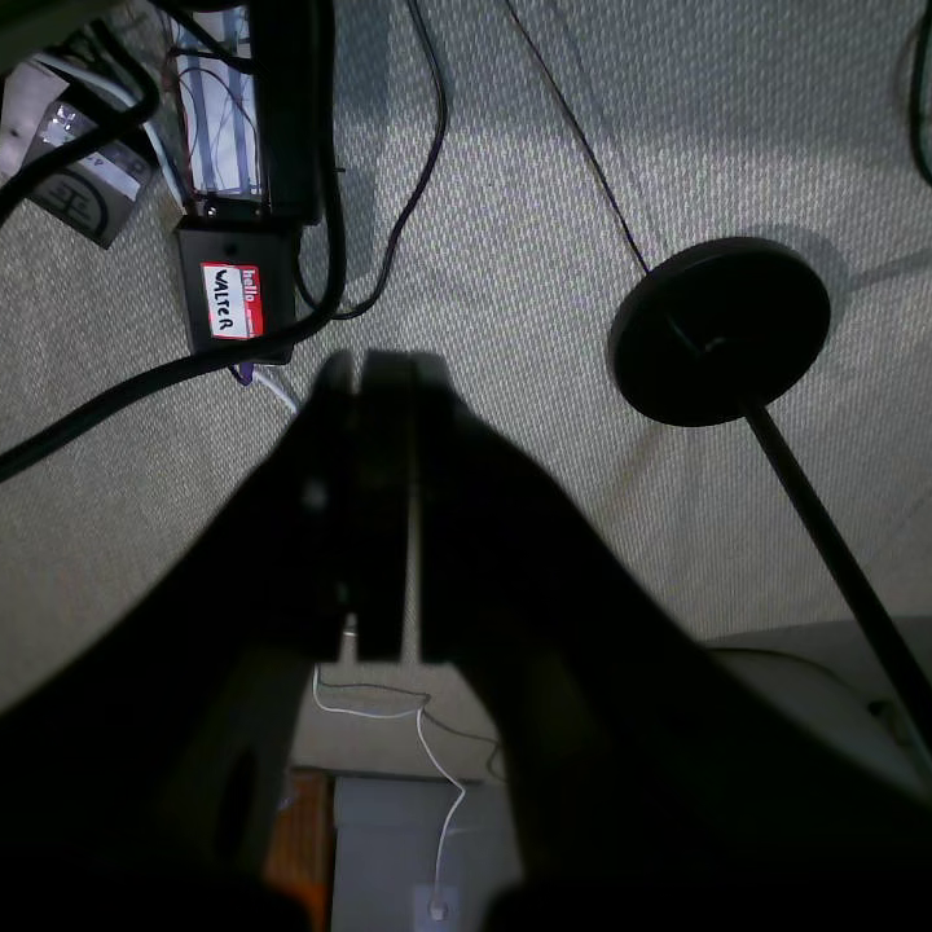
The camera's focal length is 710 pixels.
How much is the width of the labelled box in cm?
8.6

